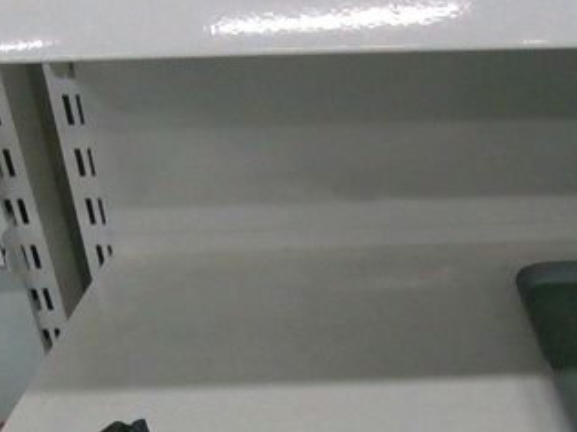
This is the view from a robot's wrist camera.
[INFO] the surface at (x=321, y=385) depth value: 50.7 cm
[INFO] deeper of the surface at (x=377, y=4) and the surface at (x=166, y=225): The surface at (x=166, y=225)
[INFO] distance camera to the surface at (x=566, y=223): 65.6 cm
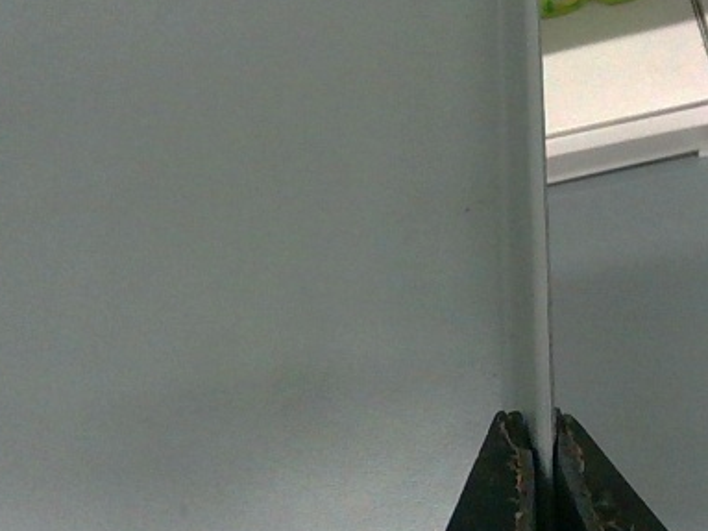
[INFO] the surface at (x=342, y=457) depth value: 11.3 cm
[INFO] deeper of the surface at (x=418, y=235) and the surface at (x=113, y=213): The surface at (x=113, y=213)
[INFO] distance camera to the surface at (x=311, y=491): 11.2 cm
